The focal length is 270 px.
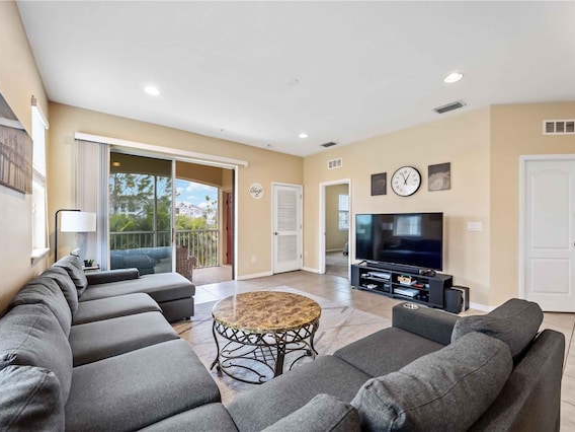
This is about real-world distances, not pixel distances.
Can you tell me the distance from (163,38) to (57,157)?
2.42 m

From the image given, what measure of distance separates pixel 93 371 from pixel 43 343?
0.34 metres

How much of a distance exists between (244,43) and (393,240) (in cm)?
333

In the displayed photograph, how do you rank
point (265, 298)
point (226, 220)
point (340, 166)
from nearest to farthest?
point (265, 298), point (340, 166), point (226, 220)

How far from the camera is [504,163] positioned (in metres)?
3.47

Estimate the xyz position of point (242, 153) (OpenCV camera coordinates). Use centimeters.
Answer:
(-89, -123, 526)

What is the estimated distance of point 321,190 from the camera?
5.86m

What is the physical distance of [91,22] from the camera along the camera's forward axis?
6.76 feet

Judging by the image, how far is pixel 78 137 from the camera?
3494mm

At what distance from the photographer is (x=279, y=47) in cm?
234

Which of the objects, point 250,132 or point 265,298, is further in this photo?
point 250,132

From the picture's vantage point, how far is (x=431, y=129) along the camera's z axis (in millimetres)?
4071

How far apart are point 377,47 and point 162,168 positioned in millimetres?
3582

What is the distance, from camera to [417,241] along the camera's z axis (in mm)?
3915

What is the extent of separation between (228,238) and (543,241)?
19.7 ft

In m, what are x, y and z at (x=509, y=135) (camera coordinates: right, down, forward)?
(2.87, -1.04, 3.46)

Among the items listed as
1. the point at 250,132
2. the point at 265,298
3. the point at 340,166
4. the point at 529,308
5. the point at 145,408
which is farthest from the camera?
the point at 340,166

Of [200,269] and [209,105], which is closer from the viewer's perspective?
[209,105]

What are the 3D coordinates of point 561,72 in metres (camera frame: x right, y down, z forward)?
(2.77, -1.45, 2.71)

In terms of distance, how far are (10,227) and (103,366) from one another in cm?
116

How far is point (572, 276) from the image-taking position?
3390 millimetres

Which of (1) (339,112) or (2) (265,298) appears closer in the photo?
(2) (265,298)

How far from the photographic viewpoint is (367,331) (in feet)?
9.42
